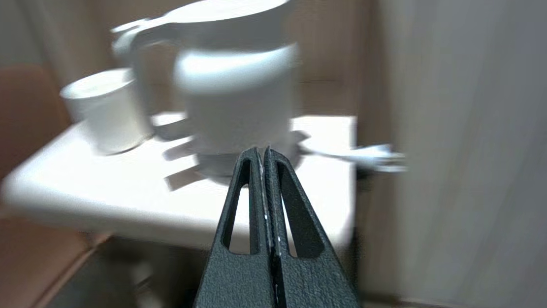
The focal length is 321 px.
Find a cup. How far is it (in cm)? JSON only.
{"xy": [106, 112], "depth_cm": 44.6}
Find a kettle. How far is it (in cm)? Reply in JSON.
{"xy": [232, 74], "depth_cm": 30.1}
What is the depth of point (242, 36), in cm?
28.8
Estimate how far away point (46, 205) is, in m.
0.449
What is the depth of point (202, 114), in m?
0.331
